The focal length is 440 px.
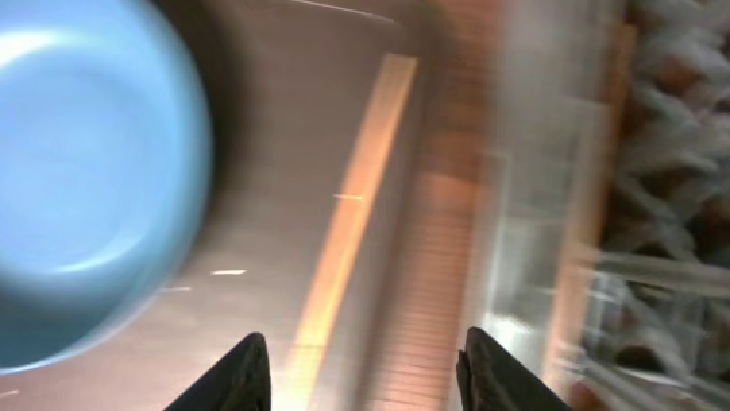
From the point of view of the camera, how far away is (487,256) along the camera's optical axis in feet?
0.779

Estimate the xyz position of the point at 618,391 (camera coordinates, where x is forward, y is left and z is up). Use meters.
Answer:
(0.228, -0.132, -0.097)

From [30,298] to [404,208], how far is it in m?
0.212

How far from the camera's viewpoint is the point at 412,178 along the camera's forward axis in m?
0.243

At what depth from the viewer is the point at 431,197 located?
0.798 feet

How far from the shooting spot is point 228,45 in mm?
248

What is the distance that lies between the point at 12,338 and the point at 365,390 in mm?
181

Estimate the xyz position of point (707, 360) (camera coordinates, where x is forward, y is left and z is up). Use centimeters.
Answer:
(22.6, -17.7, -8.0)

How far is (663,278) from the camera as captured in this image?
0.745 ft

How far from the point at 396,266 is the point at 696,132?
6.89 inches

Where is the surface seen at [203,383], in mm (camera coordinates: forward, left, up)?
(68, 26, -28)

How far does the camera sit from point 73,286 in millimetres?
236

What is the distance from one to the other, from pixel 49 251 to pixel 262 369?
221 mm

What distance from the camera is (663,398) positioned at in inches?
8.93

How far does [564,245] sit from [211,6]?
0.237 meters

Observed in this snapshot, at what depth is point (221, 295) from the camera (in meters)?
0.242

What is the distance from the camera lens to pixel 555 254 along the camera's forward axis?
0.229 m

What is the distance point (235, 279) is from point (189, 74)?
0.393 feet
